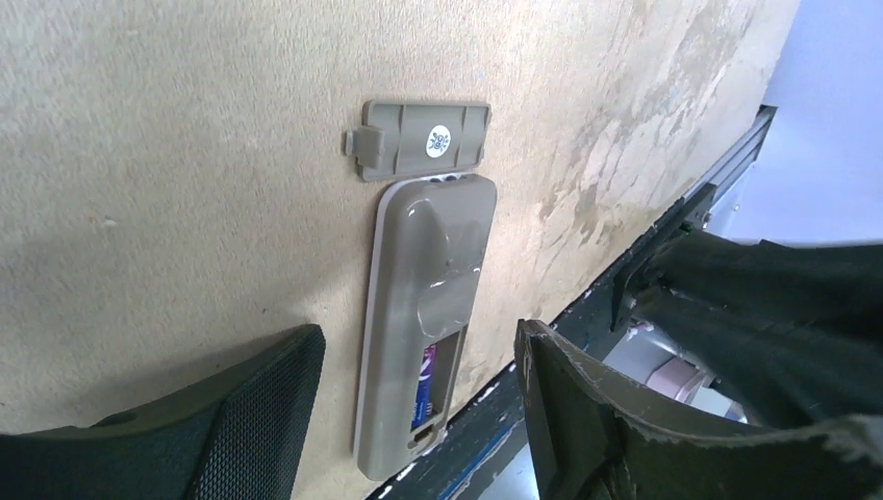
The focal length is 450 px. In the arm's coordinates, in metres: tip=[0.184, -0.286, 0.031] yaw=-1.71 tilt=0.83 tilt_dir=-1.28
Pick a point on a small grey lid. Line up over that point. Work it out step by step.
Small grey lid: pixel (418, 138)
Going straight down, the gripper lands at: (410, 317)
Offset right in the picture ≈ 0.019 m
Offset up in the picture ≈ 0.055 m
Picture right, in the arm's axes = (cos(yaw), sin(yaw)) = (cos(-1.71), sin(-1.71)) = (-0.139, -0.990)
Picture up, in the arm's axes = (-sin(yaw), cos(yaw)) = (0.990, -0.139)
Move = offset right * picture right + offset up * picture up = 0.019 * (-0.139, -0.990) + 0.055 * (0.990, -0.139) = (0.052, -0.026) m
New position = tip + move = (0.184, -0.286) + (0.052, -0.026) = (0.236, -0.312) m
Distance to move = sqrt(0.052^2 + (-0.026)^2) = 0.058 m
Lined up to begin with (within 0.02 m)? 0.058 >= 0.02, so no
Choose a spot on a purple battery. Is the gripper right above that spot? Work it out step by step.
Purple battery: pixel (424, 382)
Going straight down, the gripper lands at: (410, 317)
Offset right in the picture ≈ 0.007 m
Offset up in the picture ≈ -0.036 m
Picture right, in the arm's axes = (cos(yaw), sin(yaw)) = (cos(-1.71), sin(-1.71)) = (-0.139, -0.990)
Picture up, in the arm's axes = (-sin(yaw), cos(yaw)) = (0.990, -0.139)
Move = offset right * picture right + offset up * picture up = 0.007 * (-0.139, -0.990) + (-0.036) * (0.990, -0.139) = (-0.037, -0.002) m
New position = tip + move = (0.184, -0.286) + (-0.037, -0.002) = (0.147, -0.288) m
Distance to move = sqrt((-0.037)^2 + (-0.002)^2) = 0.037 m
Lined up (within 0.02 m)? 0.037 >= 0.02, so no
